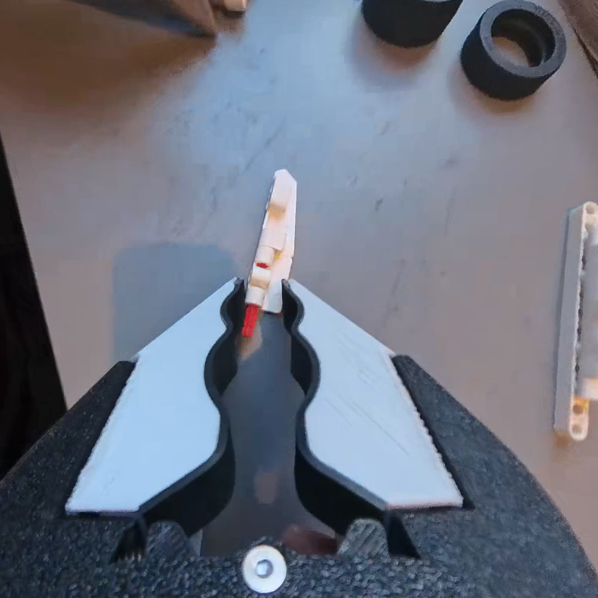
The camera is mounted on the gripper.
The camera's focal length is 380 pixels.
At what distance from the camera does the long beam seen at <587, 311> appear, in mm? About 166 millimetres.
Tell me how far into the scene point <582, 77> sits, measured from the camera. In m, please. Close to 0.212 metres.
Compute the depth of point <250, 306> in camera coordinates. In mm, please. It's roughly 148 millimetres from the lens.
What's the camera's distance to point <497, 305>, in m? Somewhere near 0.173 metres.
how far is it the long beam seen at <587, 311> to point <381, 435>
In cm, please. Just about 13.6 centimetres.
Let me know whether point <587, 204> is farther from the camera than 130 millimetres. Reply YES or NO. YES.
